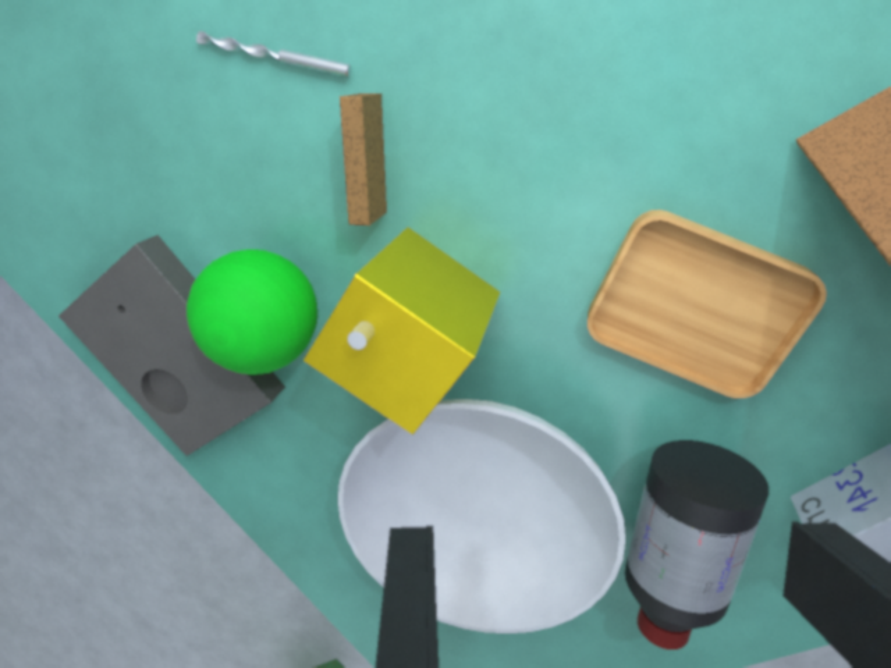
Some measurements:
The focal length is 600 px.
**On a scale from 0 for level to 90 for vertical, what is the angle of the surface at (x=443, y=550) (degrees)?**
34°

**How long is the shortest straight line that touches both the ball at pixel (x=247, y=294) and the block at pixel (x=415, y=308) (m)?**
0.016 m

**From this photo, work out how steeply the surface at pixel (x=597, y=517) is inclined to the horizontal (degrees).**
48°

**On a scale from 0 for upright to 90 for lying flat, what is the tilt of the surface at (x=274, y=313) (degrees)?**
39°

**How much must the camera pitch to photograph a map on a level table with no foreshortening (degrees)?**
28°

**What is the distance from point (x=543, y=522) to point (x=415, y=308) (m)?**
0.190 m

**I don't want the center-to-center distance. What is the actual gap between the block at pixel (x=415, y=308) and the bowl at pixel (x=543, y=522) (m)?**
0.006 m

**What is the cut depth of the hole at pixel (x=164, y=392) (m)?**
0.008 m

